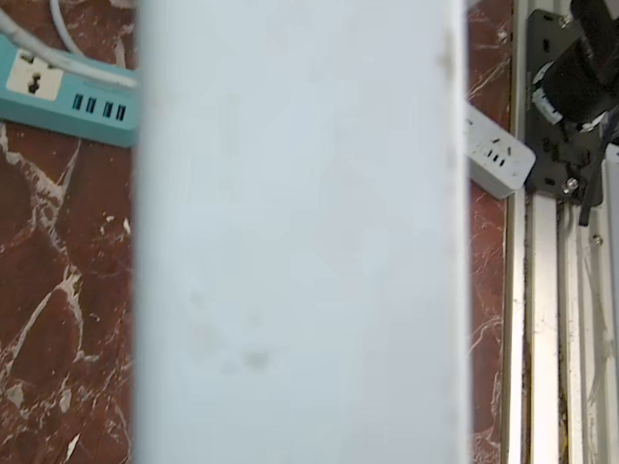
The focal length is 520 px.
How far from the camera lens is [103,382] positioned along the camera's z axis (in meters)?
0.364

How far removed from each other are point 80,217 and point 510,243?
14.13 inches

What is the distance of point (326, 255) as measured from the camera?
0.164 ft

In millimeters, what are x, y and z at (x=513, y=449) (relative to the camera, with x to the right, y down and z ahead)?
(152, 151, 415)

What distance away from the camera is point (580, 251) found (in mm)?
473

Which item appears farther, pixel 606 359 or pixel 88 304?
pixel 606 359

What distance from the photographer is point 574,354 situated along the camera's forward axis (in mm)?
446

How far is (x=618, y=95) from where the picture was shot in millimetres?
420

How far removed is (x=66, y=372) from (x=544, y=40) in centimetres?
52.5

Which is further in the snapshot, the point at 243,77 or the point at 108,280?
the point at 108,280

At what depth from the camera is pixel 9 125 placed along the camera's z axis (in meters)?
0.398

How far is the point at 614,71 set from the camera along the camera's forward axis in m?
0.397

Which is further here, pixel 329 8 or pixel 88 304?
pixel 88 304

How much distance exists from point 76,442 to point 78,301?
0.086 metres

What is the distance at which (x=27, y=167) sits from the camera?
392 millimetres

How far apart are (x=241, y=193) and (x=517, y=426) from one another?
1.407 feet

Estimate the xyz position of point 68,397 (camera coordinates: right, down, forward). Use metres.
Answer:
(-0.164, 0.103, 0.357)
